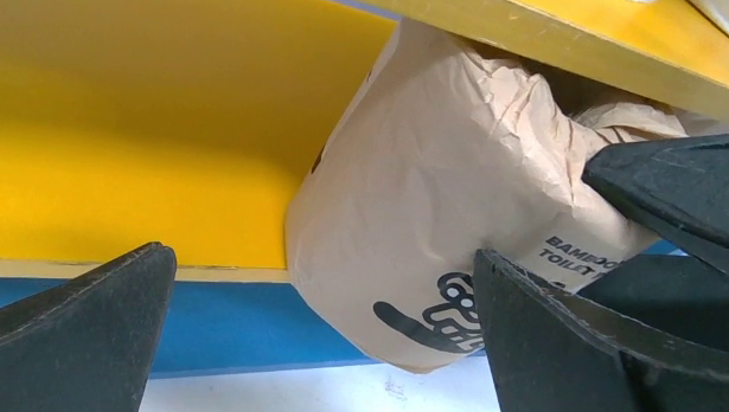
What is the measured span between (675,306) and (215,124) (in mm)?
193

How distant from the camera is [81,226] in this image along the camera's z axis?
0.17m

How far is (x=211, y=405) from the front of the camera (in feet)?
0.97

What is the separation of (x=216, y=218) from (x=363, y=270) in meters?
0.07

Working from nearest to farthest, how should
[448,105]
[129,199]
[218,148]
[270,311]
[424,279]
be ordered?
1. [448,105]
2. [424,279]
3. [129,199]
4. [218,148]
5. [270,311]

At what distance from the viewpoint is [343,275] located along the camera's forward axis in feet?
0.60

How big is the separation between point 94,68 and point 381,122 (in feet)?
0.44

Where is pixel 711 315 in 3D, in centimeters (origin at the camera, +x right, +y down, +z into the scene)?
(11.6, 3.7, 17.6)

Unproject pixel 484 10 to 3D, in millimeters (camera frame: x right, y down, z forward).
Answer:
(26, -44, 114)

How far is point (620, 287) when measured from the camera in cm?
18.7

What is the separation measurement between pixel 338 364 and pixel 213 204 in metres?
0.18

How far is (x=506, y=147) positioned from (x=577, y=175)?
0.066 ft

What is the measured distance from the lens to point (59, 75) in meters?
0.20

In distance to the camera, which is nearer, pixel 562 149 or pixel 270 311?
pixel 562 149

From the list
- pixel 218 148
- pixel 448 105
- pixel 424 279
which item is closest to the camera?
pixel 448 105

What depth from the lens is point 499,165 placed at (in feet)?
0.43

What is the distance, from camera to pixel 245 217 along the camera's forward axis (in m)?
0.21

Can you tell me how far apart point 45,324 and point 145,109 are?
14.8 centimetres

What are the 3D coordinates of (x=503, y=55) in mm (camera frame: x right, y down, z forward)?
(36, -39, 134)

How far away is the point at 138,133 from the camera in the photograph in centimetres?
20.5

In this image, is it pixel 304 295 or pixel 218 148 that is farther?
pixel 218 148

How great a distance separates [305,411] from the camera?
0.32 m

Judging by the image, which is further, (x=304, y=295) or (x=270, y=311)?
(x=270, y=311)
